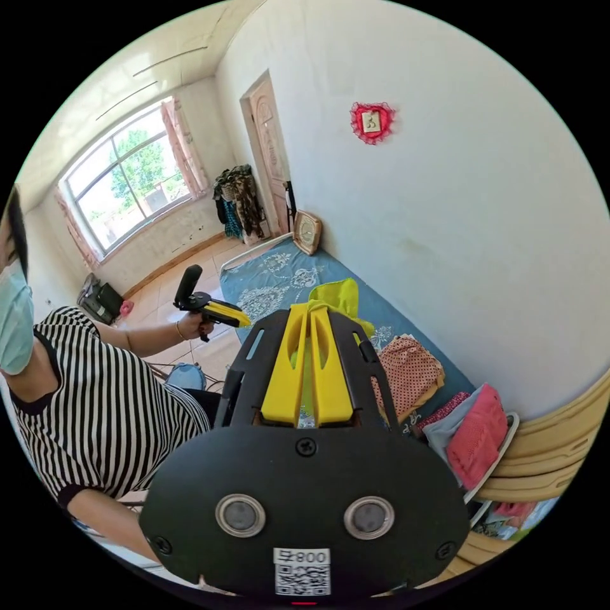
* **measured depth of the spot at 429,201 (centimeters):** 52.6
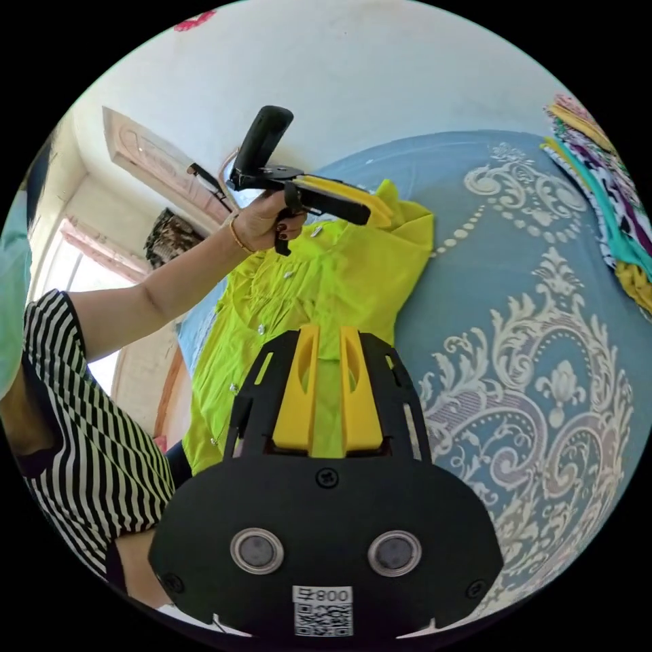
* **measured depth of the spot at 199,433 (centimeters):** 35.4
